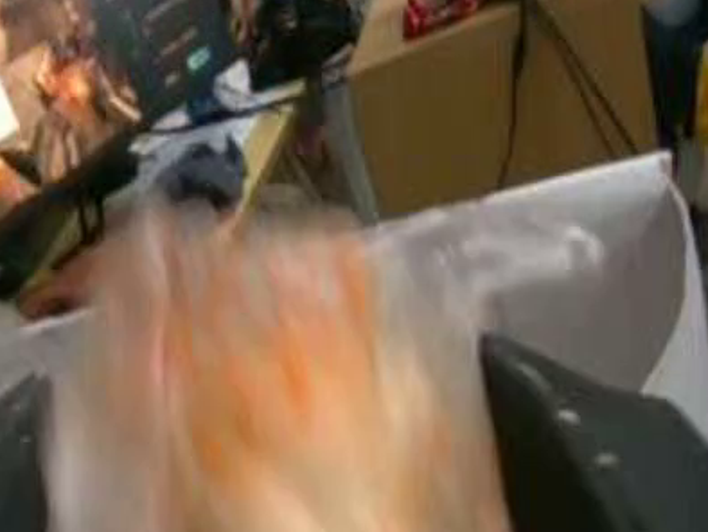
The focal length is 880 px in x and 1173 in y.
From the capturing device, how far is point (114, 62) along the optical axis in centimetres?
130.0

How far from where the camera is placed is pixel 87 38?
4.189ft

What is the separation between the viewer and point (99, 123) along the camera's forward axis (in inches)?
50.44

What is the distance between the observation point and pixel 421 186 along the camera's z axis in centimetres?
157.3

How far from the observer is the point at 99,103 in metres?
1.283
